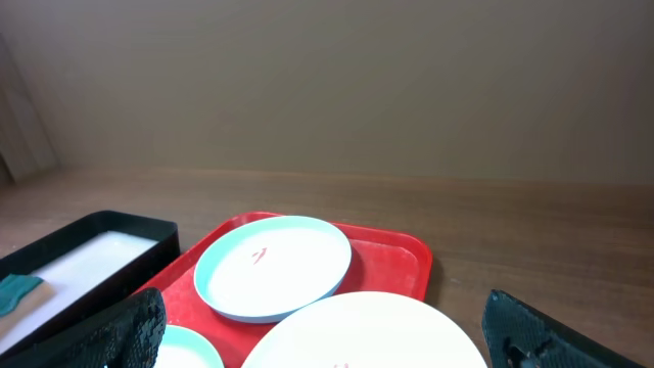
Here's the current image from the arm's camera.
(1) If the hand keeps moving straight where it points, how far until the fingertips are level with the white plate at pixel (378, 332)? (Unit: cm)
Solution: About 13.5 cm.
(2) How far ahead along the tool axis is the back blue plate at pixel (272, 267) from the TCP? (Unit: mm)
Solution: Something like 252 mm.
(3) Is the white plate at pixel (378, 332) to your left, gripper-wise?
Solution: No.
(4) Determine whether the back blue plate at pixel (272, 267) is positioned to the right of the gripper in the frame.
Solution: No.
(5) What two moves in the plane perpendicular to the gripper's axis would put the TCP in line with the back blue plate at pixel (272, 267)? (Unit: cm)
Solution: Go 6.5 cm to the left and 19.0 cm down.
